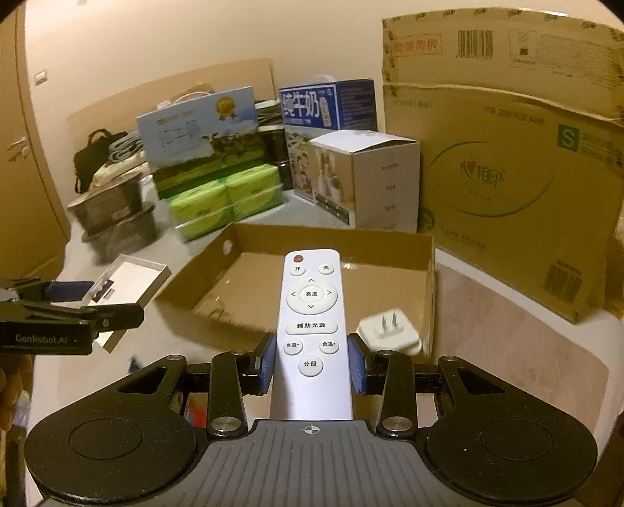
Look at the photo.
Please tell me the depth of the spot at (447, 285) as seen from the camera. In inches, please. 15.6in.
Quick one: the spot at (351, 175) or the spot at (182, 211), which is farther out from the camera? The spot at (182, 211).
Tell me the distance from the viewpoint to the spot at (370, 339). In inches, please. 11.9in.
